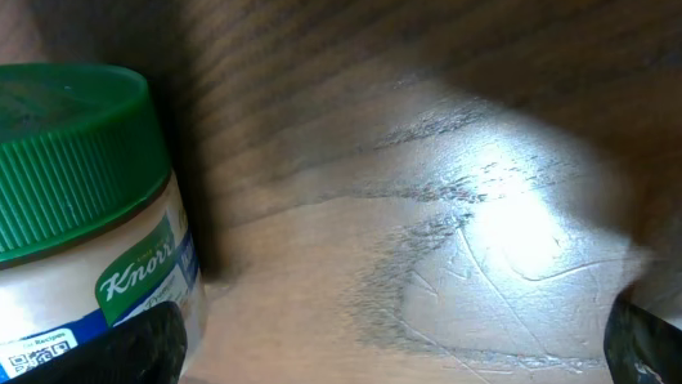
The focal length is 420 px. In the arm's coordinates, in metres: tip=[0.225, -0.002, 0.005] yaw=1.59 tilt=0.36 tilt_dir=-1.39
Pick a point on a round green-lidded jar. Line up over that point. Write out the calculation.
Round green-lidded jar: pixel (89, 255)
Where the gripper would land: (417, 282)
Offset right in the picture ≈ -0.059 m
Offset up in the picture ≈ 0.023 m
Picture right, in the arm's axes = (cos(yaw), sin(yaw)) = (cos(1.59), sin(1.59)) = (-0.019, 1.000)
Picture up, in the arm's axes = (-sin(yaw), cos(yaw)) = (-1.000, -0.019)
Move = offset right · picture right + offset up · picture up = -0.059 · (-0.019, 1.000) + 0.023 · (-1.000, -0.019) = (-0.022, -0.059) m
Target = tip + move = (0.225, -0.002) + (-0.022, -0.059) = (0.203, -0.061) m
Length of the move = √((-0.022)² + (-0.059)²) = 0.063 m
Lined up before moving (within 0.02 m)? 0.063 ≥ 0.02, so no
